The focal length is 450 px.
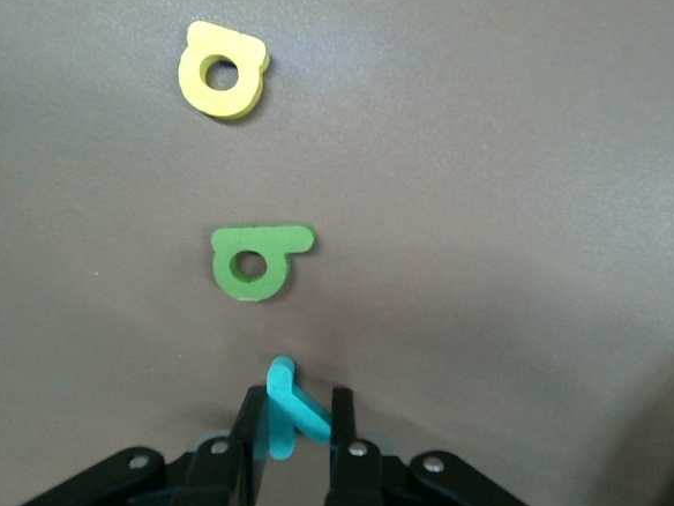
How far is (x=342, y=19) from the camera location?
0.448 feet

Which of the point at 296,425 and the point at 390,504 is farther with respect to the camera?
the point at 296,425

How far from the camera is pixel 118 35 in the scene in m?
0.14

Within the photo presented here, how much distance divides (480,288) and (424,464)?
0.204 ft

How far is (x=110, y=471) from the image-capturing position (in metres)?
0.11

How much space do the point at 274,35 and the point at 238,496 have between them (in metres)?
0.13

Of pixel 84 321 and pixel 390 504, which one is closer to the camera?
pixel 390 504

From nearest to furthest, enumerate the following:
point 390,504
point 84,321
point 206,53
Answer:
1. point 390,504
2. point 206,53
3. point 84,321

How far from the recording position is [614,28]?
0.14m

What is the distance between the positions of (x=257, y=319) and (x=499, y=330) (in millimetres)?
82

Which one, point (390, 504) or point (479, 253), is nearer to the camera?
point (390, 504)

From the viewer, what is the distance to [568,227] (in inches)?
5.71

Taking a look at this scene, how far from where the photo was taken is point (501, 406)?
15.5 centimetres

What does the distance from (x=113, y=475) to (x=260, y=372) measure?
5.9 cm

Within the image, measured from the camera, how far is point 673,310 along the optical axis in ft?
0.49

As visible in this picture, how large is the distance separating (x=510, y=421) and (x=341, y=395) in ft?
0.20

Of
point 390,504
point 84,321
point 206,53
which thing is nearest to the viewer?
point 390,504

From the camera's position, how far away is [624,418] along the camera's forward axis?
6.08 inches

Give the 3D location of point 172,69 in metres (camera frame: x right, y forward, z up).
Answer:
(-0.052, 0.140, 0.058)

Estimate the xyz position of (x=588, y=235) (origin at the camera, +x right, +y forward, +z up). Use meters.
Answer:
(0.082, 0.145, 0.006)

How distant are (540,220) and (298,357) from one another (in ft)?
0.30

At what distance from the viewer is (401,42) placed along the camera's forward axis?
0.14 meters

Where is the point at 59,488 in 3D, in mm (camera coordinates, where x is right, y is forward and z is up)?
(-64, 101, -54)
